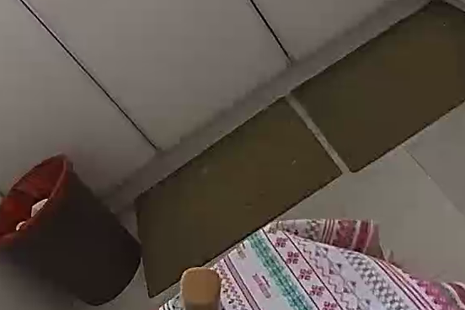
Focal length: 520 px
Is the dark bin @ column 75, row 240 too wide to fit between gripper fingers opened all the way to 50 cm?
No.
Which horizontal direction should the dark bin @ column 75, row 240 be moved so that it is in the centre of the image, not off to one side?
right
